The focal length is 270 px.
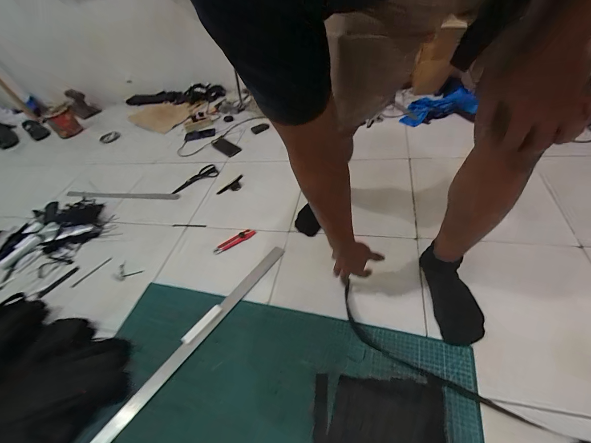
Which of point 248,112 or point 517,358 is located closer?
point 517,358

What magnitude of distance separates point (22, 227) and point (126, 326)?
30.49 inches

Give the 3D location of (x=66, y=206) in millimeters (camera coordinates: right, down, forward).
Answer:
(-970, -65, 1160)

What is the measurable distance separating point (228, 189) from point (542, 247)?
1079 mm

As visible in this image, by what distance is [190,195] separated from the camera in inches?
45.31

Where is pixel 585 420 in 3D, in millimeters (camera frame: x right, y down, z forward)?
(573, 394, 542)

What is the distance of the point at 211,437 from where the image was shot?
0.58 metres

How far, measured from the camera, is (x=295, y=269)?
83.8cm

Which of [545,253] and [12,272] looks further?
[12,272]

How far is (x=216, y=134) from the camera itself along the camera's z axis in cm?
147.0

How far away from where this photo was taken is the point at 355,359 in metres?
0.62

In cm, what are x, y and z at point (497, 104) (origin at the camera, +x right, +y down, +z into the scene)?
(28.4, -16.5, 38.5)

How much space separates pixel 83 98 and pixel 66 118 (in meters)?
0.55

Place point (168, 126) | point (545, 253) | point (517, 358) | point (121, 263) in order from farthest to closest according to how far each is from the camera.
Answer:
1. point (168, 126)
2. point (121, 263)
3. point (545, 253)
4. point (517, 358)

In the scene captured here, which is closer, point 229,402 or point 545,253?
point 229,402

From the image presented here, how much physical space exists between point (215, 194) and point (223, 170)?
15.5 centimetres

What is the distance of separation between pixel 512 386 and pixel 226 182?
1.12m

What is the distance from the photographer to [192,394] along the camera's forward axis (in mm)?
634

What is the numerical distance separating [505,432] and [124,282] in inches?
43.26

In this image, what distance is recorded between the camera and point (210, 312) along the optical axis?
745 mm

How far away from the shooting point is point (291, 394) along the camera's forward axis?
61.0 cm

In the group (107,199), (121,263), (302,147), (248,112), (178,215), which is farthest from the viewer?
(248,112)

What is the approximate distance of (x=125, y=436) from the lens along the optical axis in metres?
0.59
